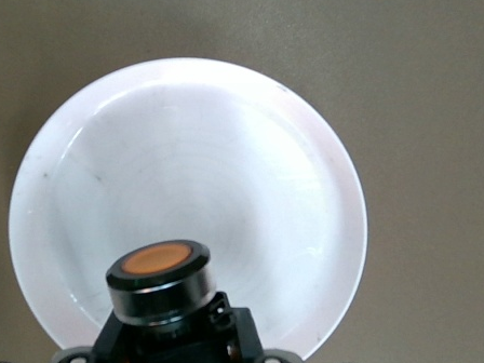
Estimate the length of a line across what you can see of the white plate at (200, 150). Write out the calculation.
Actual span: about 18.0 cm
Edge pixels: (12, 197), (365, 213)
Span in the image = sqrt((365 - 12)^2 + (213 - 197)^2) = 353 px
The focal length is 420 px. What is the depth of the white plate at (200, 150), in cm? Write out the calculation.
Depth = focal length * actual span / span in the image = 420 * 18.0 / 353 = 21.4 cm
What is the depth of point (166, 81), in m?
0.21
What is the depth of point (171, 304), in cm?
13.2
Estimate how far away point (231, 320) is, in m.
0.14
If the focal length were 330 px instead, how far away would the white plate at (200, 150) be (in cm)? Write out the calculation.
Depth = focal length * actual span / span in the image = 330 * 18.0 / 353 = 16.8 cm
